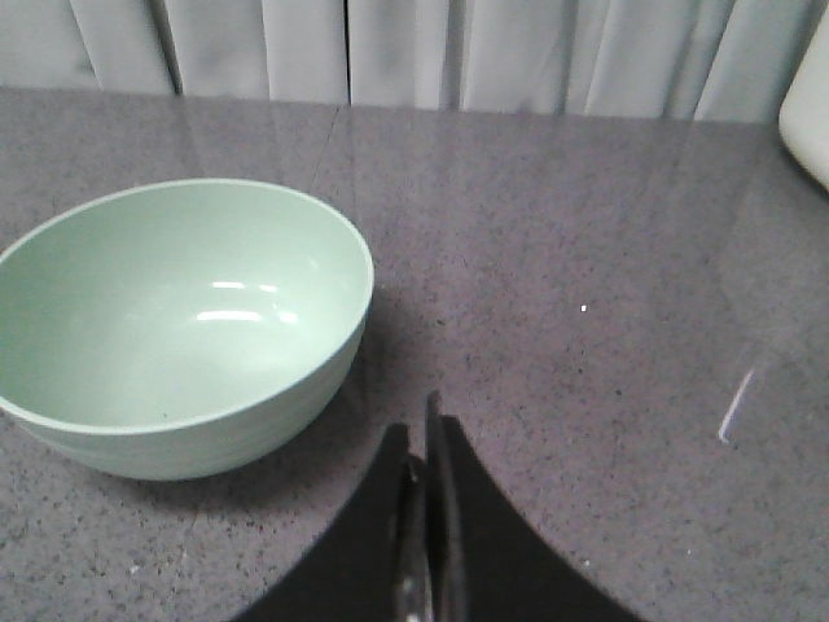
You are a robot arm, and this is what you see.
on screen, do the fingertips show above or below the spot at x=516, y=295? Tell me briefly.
In the picture, the fingertips are below the spot at x=516, y=295.

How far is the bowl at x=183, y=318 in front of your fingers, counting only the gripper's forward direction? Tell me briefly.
Estimated 11.1 inches.

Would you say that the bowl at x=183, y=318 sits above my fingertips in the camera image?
Yes.

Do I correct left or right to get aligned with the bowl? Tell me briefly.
Left.

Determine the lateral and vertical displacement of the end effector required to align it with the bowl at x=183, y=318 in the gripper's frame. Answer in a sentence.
You'd move 6.0 inches to the left and 3.4 inches down.

